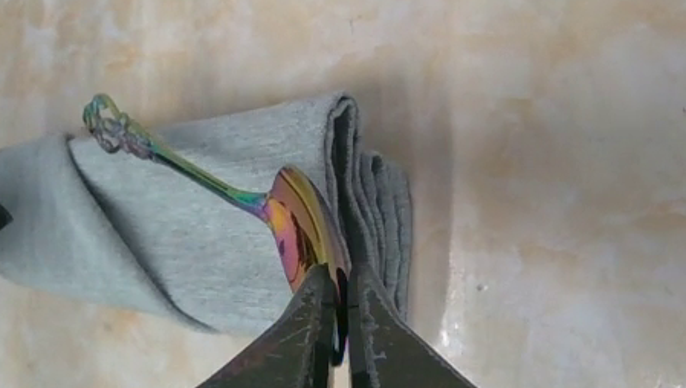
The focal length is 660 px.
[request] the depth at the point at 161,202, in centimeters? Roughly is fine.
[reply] Roughly 28 centimeters.
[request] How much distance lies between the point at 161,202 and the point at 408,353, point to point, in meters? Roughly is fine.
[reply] Roughly 0.21 meters.
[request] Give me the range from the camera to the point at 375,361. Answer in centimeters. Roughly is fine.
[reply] Roughly 9 centimeters.
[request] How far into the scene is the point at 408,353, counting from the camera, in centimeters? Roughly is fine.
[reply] Roughly 9 centimeters.
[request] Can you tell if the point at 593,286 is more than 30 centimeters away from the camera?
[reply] No.
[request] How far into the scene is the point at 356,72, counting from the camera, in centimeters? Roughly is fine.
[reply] Roughly 24 centimeters.
